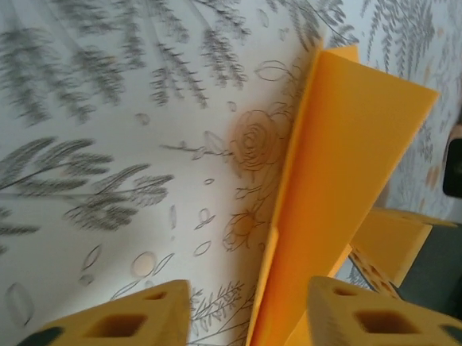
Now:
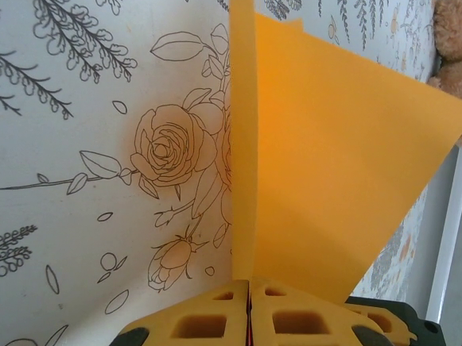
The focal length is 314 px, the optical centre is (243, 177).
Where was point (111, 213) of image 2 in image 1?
[213, 180]
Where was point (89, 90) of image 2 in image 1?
[219, 92]
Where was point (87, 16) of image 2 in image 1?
[228, 44]
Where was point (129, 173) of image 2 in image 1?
[228, 154]
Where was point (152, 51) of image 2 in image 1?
[256, 71]
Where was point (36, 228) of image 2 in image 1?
[173, 177]
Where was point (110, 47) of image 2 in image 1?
[235, 65]
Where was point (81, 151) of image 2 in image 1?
[206, 132]
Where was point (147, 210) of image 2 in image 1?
[232, 184]
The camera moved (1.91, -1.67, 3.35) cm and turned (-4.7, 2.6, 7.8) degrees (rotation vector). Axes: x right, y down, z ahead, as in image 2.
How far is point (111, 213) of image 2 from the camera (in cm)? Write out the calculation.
Same point in image 1: (213, 180)
Lens distortion: small
With the camera's turn undone = (213, 180) rotated by (4.7, -2.6, -7.8) degrees = (197, 159)
Shift in x = 197 - 111 = 86 px
Pixels from centre = 197 - 243 = -46 px
Depth = (focal length * move right - pixels from centre * move ahead) / shift = (314 * 1.91 - (-46) * 3.35) / 86 = (599.74 - (-154.1)) / 86 = 753.84 / 86 = 8.8 cm
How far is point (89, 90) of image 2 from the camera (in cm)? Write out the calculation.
Same point in image 1: (219, 92)
Lens distortion: small
With the camera's turn undone = (219, 92) rotated by (4.7, -2.6, -7.8) degrees = (190, 68)
Shift in x = 190 - 89 = 101 px
Pixels from centre = 190 - 243 = -53 px
Depth = (focal length * move right - pixels from centre * move ahead) / shift = (314 * 1.91 - (-53) * 3.35) / 101 = (599.74 - (-177.55)) / 101 = 777.29 / 101 = 7.7 cm
